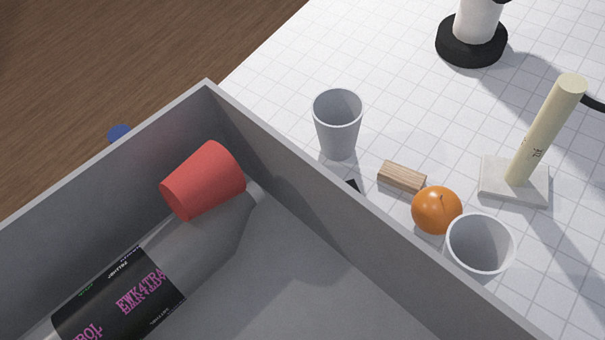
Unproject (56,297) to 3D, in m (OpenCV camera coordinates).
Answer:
(-0.308, 0.160, 0.557)

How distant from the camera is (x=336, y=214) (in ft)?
1.625

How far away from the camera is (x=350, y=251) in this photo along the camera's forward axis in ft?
1.778

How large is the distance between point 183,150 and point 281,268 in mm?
197

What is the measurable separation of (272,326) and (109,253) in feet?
0.772

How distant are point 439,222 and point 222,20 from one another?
5.890ft

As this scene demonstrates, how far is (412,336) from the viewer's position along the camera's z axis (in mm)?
516

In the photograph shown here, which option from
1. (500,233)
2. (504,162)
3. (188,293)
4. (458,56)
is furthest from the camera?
(458,56)

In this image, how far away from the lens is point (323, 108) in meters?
0.637

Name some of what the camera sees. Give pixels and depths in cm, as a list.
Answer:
- cup [480,245]: 51.7 cm
- bottle [154,276]: 49.2 cm

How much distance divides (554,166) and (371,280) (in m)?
0.315

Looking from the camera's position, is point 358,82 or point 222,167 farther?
point 358,82

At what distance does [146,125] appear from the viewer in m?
0.504

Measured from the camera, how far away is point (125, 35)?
6.788ft

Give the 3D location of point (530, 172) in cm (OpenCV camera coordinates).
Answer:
(29.3, 0.3, 57.2)

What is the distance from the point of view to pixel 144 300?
0.485m

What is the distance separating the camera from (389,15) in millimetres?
837

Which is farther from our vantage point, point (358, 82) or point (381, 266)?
point (358, 82)
